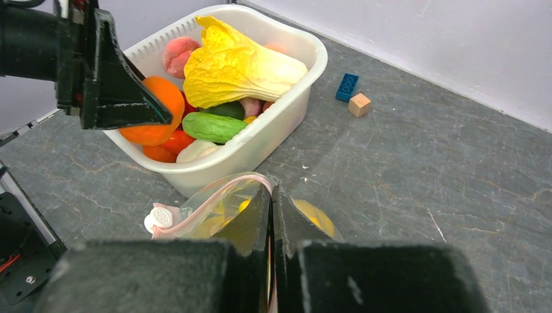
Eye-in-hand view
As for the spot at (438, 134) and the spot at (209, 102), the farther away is the spot at (438, 134).
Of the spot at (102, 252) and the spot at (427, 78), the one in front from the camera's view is the spot at (102, 252).
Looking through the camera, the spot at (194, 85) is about 398 millimetres away.
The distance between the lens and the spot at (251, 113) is 501 millimetres.
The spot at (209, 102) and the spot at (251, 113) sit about 89 millimetres from each other.
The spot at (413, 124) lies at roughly 547 millimetres from the camera.
